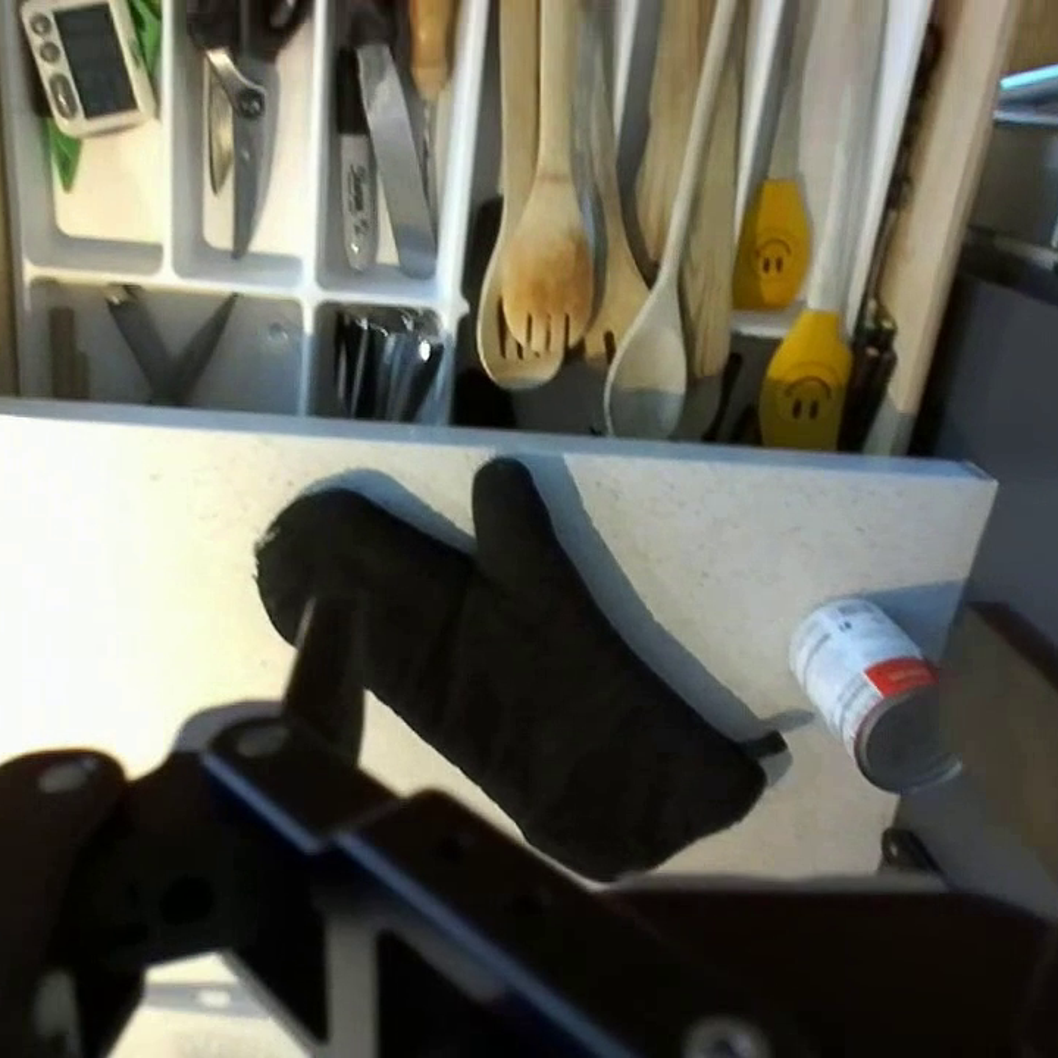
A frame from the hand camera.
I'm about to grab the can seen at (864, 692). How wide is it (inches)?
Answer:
2.8 in
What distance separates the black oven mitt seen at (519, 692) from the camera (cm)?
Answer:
66.4 cm
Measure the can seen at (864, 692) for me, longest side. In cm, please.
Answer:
12.8 cm
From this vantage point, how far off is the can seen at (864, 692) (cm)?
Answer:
61.9 cm
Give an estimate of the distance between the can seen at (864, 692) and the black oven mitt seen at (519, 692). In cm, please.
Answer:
20.1 cm
